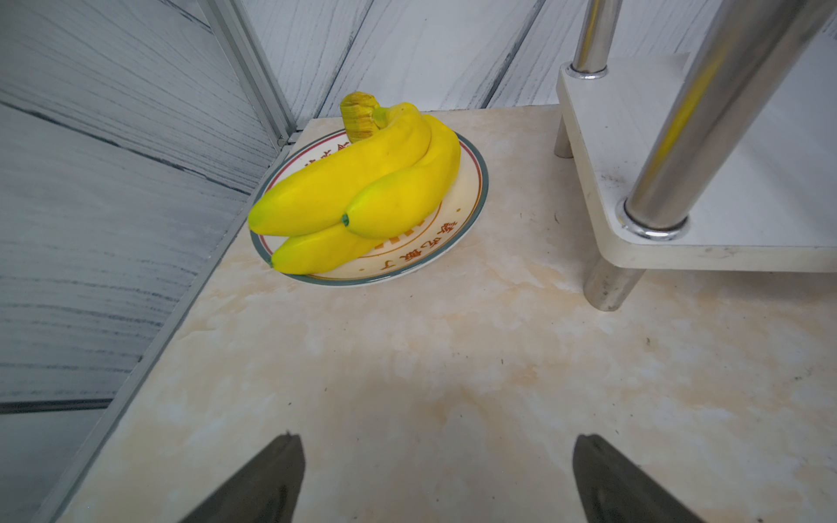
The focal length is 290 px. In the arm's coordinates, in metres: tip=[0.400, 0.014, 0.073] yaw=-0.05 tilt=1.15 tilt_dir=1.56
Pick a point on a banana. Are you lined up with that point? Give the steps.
Banana: pixel (402, 197)
Going straight down, the gripper lands at: (440, 473)
Error right in the picture ≈ -0.018 m
Error up in the picture ≈ 0.131 m
Picture right, in the arm's axes = (cos(yaw), sin(yaw)) = (cos(-0.05), sin(-0.05)) = (0.999, -0.050)
Picture up, in the arm's axes = (-sin(yaw), cos(yaw)) = (0.050, 0.999)
Move = error right · picture right + error up · picture up = -0.018 · (0.999, -0.050) + 0.131 · (0.050, 0.999) = (-0.011, 0.132) m
Goal = tip + move = (0.400, 0.014) + (-0.011, 0.132) = (0.389, 0.146) m
Length of the move = √((-0.011)² + 0.132²) = 0.132 m
Lined up (within 0.02 m)? 0.132 ≥ 0.02, so no
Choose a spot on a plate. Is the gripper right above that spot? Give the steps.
Plate: pixel (408, 251)
Going straight down, the gripper lands at: (440, 473)
Error right in the picture ≈ -0.021 m
Error up in the picture ≈ 0.130 m
Picture right, in the arm's axes = (cos(yaw), sin(yaw)) = (cos(-0.05), sin(-0.05)) = (0.999, -0.050)
Picture up, in the arm's axes = (-sin(yaw), cos(yaw)) = (0.050, 0.999)
Move = error right · picture right + error up · picture up = -0.021 · (0.999, -0.050) + 0.130 · (0.050, 0.999) = (-0.014, 0.131) m
Goal = tip + move = (0.400, 0.014) + (-0.014, 0.131) = (0.386, 0.145) m
Length of the move = √((-0.014)² + 0.131²) = 0.132 m
Lined up (within 0.02 m)? 0.132 ≥ 0.02, so no
